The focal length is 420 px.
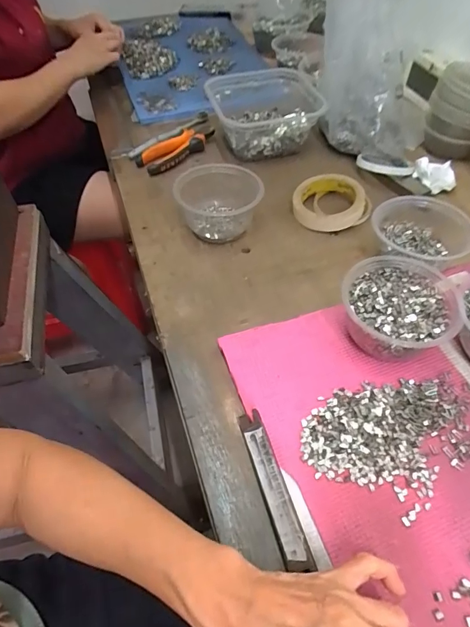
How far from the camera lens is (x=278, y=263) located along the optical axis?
542 mm

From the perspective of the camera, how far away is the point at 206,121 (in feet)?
2.419

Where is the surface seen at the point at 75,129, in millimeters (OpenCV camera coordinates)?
(-337, -388, 880)

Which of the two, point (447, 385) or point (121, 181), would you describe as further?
point (121, 181)

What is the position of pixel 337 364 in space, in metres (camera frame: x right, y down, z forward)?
(0.108, 0.053, 0.436)

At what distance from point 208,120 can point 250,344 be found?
477mm

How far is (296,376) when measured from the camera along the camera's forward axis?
0.426 metres

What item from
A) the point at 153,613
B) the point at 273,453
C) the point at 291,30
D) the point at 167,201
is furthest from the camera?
the point at 291,30

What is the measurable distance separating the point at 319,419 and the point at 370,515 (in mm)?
89

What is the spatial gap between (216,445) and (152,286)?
21.6 cm

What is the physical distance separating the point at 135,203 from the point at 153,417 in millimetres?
569

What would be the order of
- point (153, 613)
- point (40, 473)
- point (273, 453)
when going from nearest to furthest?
point (40, 473)
point (273, 453)
point (153, 613)

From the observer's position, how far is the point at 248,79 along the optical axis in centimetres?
72.7

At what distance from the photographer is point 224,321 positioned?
48.4 cm

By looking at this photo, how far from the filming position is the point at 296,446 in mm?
380

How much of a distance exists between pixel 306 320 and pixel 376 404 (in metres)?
0.121

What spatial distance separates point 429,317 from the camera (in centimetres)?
41.0

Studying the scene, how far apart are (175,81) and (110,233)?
0.335m

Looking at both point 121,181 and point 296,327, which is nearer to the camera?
point 296,327

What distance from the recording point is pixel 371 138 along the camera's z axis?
2.099 ft

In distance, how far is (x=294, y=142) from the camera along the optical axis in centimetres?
67.5

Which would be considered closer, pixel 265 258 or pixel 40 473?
pixel 40 473

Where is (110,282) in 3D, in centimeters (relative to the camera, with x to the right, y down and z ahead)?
(-35.8, -8.9, 119.4)
